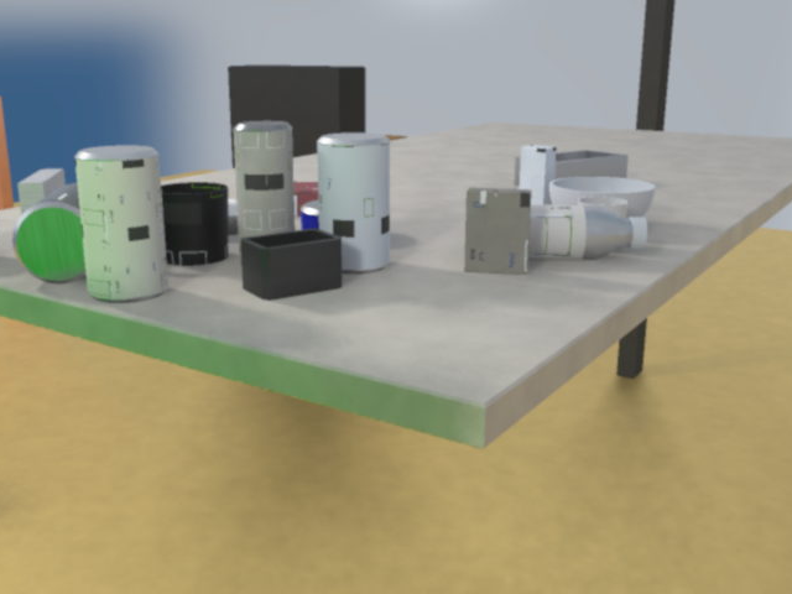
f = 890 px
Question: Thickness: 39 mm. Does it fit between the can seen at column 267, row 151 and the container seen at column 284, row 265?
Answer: No.

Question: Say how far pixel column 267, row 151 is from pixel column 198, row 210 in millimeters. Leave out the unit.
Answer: 95

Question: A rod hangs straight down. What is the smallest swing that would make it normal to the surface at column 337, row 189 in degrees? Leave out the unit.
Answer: 90

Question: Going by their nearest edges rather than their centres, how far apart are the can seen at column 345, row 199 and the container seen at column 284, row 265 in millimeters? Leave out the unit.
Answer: 15

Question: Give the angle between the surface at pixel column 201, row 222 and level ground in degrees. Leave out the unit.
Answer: 88

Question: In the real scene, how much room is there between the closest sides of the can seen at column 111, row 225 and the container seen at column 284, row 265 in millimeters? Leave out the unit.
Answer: 63

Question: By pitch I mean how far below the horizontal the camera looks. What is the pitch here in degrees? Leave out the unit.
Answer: 16

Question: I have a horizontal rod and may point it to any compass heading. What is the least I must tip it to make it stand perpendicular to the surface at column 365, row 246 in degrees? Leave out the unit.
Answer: 0

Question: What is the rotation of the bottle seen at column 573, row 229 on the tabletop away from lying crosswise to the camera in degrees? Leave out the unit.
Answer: 2

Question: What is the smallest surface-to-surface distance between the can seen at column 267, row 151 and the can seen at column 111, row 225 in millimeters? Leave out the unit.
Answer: 83

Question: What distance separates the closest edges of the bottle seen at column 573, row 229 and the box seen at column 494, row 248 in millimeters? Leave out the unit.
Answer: 13

